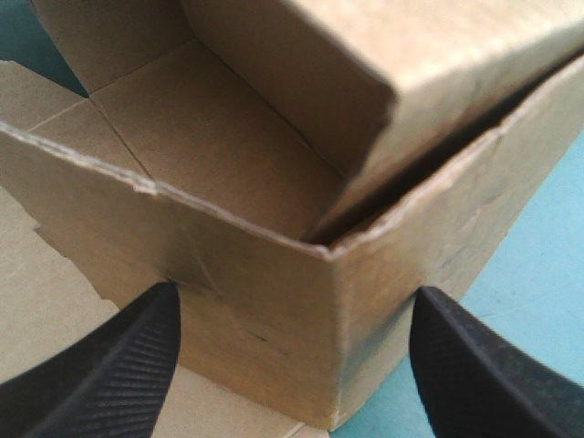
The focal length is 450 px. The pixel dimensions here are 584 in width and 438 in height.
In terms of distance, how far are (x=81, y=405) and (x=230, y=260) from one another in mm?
36

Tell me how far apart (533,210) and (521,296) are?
0.180 feet

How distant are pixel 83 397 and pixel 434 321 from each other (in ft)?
0.240

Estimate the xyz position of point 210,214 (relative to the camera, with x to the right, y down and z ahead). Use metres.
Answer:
(-0.015, 0.003, 0.081)

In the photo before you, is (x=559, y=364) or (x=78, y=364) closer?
(x=78, y=364)

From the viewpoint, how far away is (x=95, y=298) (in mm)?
262

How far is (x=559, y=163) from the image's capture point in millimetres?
282

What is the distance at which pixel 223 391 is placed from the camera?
0.757 ft

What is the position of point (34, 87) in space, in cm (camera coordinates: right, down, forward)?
(-18.5, -8.0, 32.8)

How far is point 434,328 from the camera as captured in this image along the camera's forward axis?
0.340 ft

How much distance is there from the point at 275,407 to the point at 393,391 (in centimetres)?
5.9

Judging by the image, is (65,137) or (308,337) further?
(65,137)

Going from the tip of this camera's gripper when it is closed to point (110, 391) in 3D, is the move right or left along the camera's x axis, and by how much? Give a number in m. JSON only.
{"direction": "left", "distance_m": 0.033}

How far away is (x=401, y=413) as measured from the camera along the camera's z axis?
21.9cm

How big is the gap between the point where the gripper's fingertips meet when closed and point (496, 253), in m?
0.177

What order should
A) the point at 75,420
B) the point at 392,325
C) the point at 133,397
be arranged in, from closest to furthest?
the point at 75,420
the point at 133,397
the point at 392,325

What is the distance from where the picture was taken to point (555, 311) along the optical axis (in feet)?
0.781

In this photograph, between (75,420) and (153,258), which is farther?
(153,258)

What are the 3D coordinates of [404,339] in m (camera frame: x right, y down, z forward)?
(0.046, 0.058, 0.185)

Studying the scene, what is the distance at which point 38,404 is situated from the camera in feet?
0.215

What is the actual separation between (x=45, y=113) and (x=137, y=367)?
0.896 ft

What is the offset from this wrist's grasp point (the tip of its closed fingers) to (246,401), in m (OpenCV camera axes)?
(-0.023, 0.070, 0.104)

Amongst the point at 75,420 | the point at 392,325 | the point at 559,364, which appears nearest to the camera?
the point at 75,420

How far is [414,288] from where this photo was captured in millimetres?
125

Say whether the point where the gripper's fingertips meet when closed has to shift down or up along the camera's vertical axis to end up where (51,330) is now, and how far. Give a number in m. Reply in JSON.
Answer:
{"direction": "down", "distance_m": 0.042}

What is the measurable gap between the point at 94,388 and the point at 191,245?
0.033 m

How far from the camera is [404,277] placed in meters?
0.108
